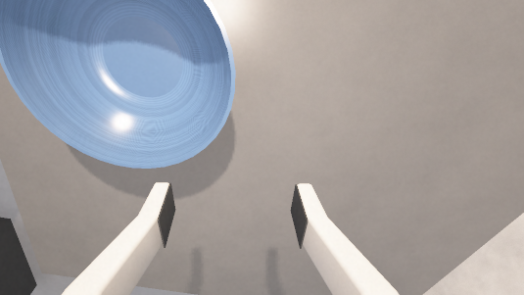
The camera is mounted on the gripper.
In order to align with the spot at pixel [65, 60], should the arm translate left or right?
left
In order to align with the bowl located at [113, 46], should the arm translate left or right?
left
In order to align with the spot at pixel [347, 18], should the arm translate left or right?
right
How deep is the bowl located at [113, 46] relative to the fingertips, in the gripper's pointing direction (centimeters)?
11.2 centimeters
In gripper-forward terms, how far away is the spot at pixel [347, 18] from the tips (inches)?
4.3 inches
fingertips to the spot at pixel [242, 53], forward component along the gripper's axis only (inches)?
4.4 inches
